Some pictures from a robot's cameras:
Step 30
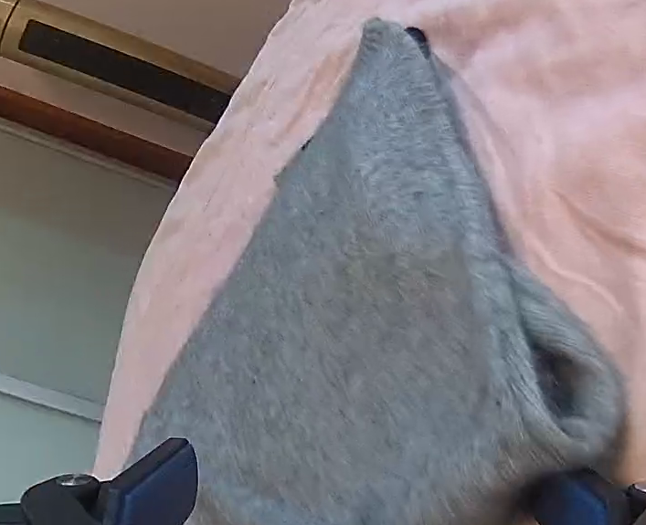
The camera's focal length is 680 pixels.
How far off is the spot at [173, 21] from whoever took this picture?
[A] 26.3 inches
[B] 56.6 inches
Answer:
B
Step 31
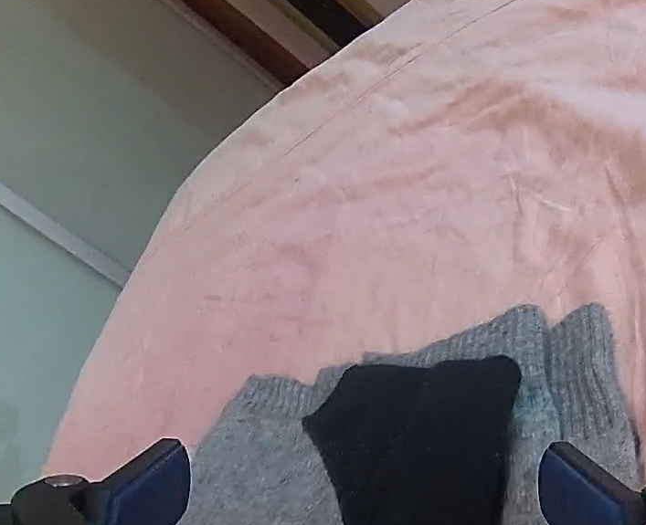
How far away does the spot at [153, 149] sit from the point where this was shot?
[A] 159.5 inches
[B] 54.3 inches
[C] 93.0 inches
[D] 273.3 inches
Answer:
B
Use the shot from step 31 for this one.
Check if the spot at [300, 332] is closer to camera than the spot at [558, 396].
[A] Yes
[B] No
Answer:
B
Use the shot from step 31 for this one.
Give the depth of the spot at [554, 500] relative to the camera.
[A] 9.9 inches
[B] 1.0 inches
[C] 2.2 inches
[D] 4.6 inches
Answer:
D
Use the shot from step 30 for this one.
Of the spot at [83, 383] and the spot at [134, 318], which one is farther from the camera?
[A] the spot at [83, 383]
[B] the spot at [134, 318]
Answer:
A
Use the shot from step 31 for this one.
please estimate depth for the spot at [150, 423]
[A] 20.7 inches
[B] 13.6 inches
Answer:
A
